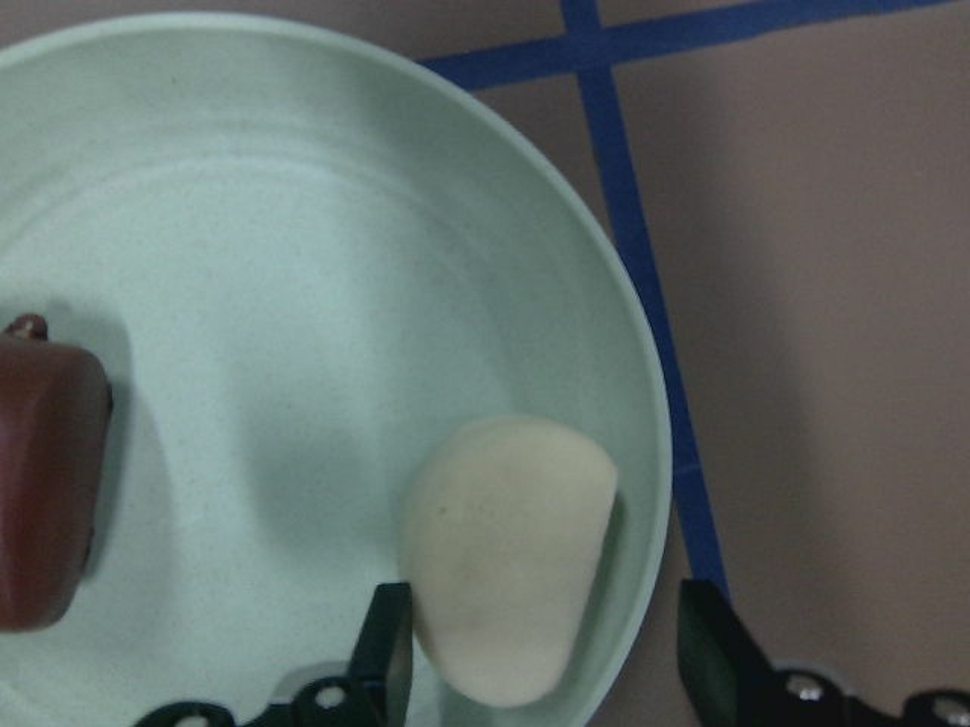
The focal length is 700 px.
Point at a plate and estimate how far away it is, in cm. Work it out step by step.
Pixel: (319, 265)
Opposite edges: (334, 34), (334, 658)
Apparent size = 658 - 34 = 624 px
True size ≈ 14.9 cm
Depth = focal length × true size / apparent size = 700 × 14.9 / 624 = 16.7 cm
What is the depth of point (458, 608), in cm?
14.7
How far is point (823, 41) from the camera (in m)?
0.199
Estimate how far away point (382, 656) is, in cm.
12.2
